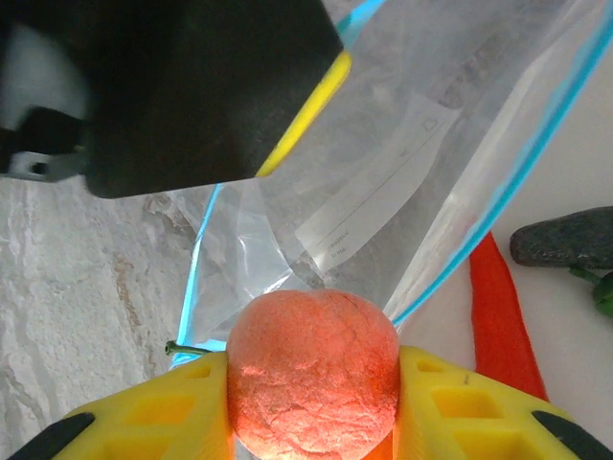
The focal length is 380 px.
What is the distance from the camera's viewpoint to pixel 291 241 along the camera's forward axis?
0.282 meters

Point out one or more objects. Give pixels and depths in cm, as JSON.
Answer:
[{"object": "small orange round fruit", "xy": [311, 359], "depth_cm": 8.3}]

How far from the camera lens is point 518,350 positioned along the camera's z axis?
0.657 feet

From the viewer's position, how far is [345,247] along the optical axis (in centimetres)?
26.9

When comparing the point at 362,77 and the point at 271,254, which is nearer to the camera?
the point at 271,254

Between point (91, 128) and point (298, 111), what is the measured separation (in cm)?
4.1

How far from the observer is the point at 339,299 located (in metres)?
0.093

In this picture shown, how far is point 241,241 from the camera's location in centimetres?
29.3

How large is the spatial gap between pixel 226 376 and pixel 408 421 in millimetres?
38

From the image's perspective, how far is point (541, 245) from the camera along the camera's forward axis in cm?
20.7

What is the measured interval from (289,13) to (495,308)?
0.664ft

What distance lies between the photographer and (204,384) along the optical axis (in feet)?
0.245

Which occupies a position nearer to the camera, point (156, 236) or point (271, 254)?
point (271, 254)

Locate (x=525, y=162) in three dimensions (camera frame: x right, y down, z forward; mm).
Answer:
(141, -44, 240)

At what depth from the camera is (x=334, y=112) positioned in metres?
0.302

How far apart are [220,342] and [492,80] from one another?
0.277 metres

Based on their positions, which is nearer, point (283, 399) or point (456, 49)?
point (283, 399)

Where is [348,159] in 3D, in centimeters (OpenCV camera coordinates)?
(3.1, -5.4, 28.7)
